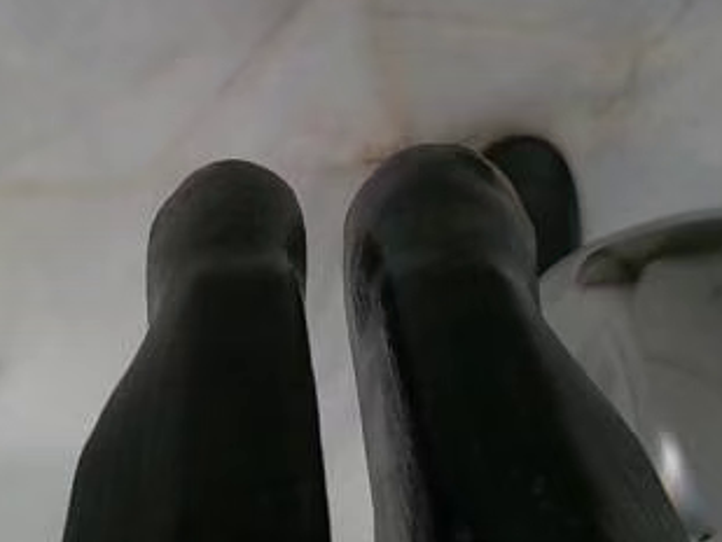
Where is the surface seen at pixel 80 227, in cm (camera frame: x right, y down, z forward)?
(-19.1, -2.9, 63.1)

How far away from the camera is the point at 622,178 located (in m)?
0.619

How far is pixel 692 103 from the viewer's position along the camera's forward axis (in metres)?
0.612

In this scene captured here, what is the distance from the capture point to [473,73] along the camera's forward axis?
607 millimetres

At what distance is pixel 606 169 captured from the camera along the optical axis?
2.029ft

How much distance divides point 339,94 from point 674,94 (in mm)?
209

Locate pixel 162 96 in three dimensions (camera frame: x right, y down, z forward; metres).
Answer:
(-0.132, -0.115, 0.612)

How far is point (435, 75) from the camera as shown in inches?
23.90

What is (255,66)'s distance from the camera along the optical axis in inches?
23.91

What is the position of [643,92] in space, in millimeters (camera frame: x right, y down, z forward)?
(176, -113, 610)

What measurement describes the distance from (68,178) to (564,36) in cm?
33.6

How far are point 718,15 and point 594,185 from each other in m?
0.129

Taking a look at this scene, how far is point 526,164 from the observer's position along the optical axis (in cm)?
60.7

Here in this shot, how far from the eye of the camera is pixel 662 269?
0.232 meters

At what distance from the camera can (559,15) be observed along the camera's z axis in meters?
0.600
